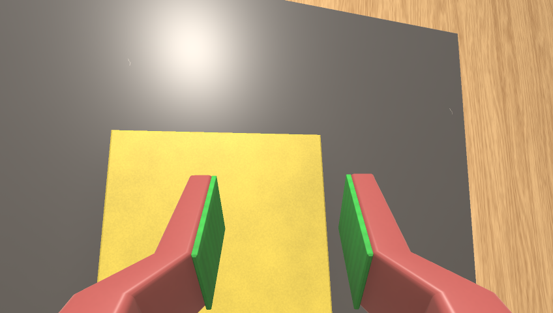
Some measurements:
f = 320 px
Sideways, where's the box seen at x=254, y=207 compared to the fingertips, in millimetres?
left by 13 millimetres

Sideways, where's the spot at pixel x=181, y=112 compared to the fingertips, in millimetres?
left by 69 millimetres

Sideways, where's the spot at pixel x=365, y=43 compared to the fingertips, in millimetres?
right by 72 millimetres

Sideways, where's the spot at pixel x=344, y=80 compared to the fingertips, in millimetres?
right by 52 millimetres

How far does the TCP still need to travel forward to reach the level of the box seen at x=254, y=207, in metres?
0.049 metres

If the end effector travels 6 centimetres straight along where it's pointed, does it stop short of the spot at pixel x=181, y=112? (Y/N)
Y

